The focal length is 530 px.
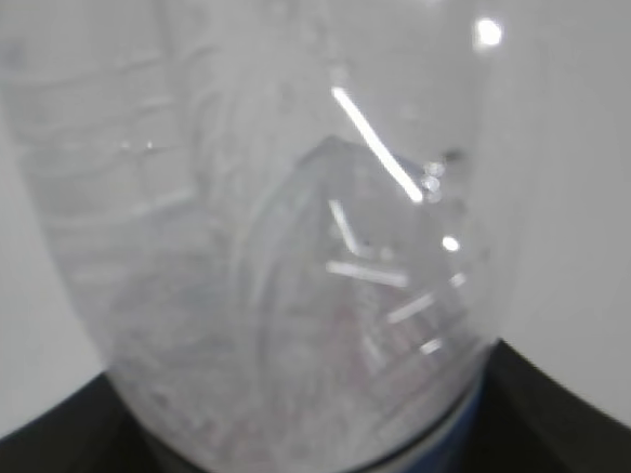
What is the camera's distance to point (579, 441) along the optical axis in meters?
0.070

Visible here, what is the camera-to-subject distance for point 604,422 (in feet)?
0.246

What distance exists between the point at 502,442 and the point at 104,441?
0.058 meters

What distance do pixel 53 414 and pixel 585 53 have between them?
39.6 centimetres

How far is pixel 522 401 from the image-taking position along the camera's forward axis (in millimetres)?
80

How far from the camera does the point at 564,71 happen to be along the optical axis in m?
0.368

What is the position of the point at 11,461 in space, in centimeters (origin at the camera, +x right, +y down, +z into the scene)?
(-3.7, 2.7, 6.6)

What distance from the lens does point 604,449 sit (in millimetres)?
68

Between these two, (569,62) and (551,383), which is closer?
(551,383)

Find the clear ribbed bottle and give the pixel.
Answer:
(264, 246)

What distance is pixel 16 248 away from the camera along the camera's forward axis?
12.90 inches

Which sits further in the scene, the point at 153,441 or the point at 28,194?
the point at 28,194

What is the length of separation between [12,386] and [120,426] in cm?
29.8

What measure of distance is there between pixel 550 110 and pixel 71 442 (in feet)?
1.229

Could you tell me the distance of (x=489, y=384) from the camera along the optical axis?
0.088 m

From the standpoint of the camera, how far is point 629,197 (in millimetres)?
368

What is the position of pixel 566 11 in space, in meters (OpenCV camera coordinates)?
(0.176, -0.158, 0.368)
